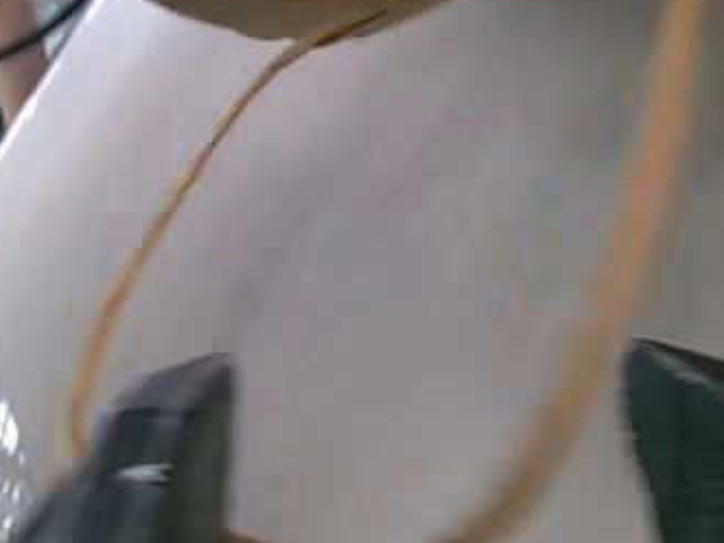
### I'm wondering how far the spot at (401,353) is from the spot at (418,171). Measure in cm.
about 5.6 centimetres

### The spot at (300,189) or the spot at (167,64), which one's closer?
the spot at (300,189)

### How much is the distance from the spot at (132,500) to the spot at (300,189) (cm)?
about 21.5 centimetres

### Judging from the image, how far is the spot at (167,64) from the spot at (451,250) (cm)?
about 25.0 centimetres

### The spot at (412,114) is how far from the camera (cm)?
about 25.5 centimetres

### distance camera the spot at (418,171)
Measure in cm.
about 24.1 centimetres

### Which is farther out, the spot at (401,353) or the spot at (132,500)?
the spot at (401,353)

